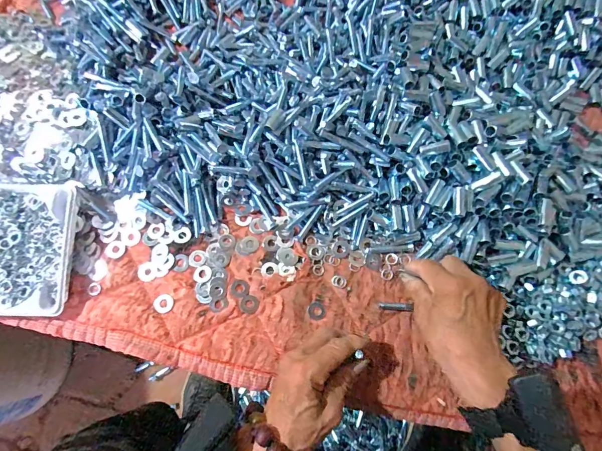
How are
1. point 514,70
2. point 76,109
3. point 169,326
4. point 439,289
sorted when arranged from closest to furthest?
point 439,289, point 169,326, point 76,109, point 514,70

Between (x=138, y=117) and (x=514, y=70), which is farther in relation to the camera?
(x=514, y=70)

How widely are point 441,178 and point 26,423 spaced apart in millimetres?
980

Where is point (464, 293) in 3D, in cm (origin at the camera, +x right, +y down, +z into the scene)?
(15.7, 6.5, 33.2)

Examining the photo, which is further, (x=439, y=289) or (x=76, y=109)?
(x=76, y=109)

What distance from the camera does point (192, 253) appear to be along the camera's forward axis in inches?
16.86

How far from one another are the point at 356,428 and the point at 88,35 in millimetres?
820

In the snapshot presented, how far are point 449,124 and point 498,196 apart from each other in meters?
0.104

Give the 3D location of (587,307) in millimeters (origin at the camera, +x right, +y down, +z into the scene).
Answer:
(339, 97, 409)

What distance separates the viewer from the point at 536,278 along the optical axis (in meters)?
0.397

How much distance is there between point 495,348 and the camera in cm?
32.6

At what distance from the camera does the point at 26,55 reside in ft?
1.569

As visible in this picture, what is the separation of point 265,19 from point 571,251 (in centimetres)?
51.2

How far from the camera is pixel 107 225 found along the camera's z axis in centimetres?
43.2

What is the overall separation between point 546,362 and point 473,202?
0.199m

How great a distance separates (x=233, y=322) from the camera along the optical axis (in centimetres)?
40.4

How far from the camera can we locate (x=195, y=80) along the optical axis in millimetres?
450

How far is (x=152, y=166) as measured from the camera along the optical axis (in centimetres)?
42.1

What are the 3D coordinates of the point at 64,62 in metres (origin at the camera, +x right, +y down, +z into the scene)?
(-0.314, -0.216, 0.458)

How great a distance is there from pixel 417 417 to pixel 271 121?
0.385 m

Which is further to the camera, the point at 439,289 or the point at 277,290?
the point at 277,290

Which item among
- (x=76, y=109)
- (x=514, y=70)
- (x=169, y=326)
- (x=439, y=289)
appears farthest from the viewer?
(x=514, y=70)

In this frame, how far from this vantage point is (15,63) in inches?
18.82
